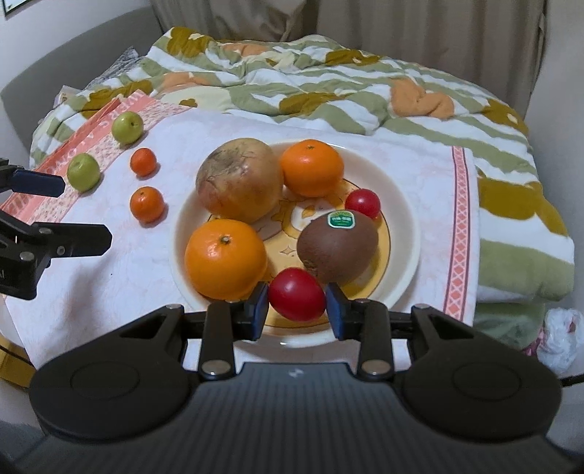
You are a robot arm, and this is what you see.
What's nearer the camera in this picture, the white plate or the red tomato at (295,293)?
The red tomato
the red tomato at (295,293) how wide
0.032 m
